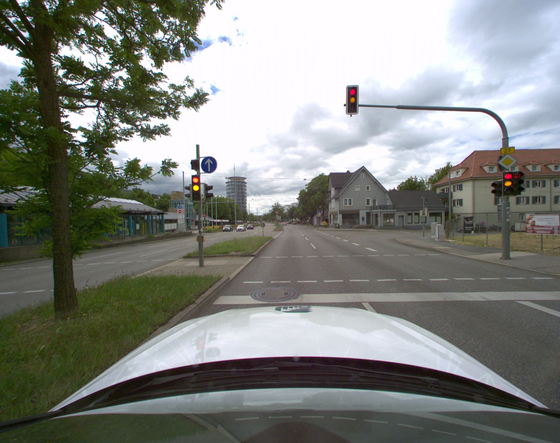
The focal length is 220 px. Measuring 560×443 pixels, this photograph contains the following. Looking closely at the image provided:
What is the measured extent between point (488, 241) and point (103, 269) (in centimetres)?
1876

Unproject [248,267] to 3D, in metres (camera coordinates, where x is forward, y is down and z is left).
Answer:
(7.67, 1.57, 1.07)

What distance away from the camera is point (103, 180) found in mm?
3980

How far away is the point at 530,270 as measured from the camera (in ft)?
21.0

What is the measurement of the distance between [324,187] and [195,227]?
3866cm

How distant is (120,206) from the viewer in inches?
148

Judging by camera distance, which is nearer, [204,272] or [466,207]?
[204,272]

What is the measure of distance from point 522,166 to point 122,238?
6286 centimetres

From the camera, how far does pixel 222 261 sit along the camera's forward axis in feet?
28.7

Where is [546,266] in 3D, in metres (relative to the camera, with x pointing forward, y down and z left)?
(6.57, 1.40, -8.38)

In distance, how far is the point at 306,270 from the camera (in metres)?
7.15

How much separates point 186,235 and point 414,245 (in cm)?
2957

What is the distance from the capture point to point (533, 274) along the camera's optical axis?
19.5 feet

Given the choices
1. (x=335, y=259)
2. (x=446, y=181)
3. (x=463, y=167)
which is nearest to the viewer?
(x=335, y=259)

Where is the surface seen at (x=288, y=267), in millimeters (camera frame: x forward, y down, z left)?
(7724, 1595, -318)

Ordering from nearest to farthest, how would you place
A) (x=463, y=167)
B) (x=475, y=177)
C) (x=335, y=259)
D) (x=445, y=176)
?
1. (x=335, y=259)
2. (x=475, y=177)
3. (x=463, y=167)
4. (x=445, y=176)

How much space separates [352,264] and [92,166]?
7332 millimetres

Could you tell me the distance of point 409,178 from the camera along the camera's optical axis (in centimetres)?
4905

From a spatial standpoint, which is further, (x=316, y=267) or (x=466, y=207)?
(x=466, y=207)

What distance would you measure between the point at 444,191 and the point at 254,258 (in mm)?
51060

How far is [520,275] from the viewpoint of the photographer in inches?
231

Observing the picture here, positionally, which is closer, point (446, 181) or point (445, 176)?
point (446, 181)

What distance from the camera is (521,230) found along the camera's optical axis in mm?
9324
